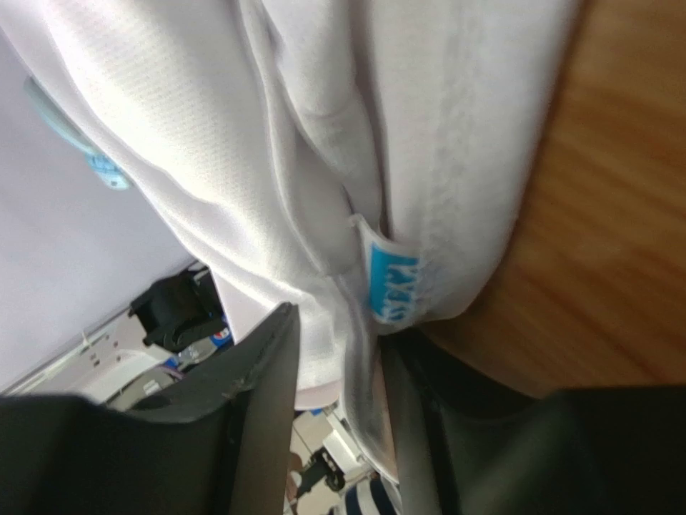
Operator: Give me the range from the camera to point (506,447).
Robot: 4.7cm
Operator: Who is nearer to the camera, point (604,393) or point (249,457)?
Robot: point (604,393)
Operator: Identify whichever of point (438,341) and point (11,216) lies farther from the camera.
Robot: point (11,216)
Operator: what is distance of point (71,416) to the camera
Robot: 3.6cm
